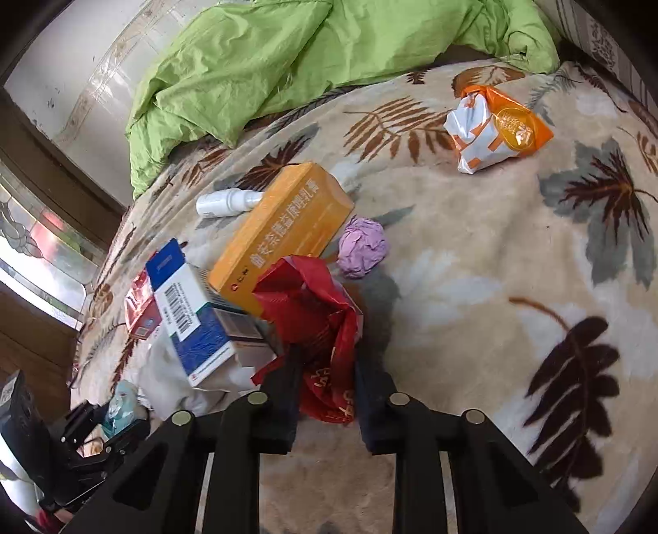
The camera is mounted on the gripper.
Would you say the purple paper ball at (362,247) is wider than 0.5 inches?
Yep.
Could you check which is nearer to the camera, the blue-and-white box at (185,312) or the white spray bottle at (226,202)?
The blue-and-white box.
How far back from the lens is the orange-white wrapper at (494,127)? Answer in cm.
About 10.9 centimeters.
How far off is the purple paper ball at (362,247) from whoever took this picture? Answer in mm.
About 138 millimeters.
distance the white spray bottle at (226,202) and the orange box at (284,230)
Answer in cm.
About 12.5 centimeters.
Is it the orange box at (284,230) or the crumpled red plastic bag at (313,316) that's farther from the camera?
The orange box.
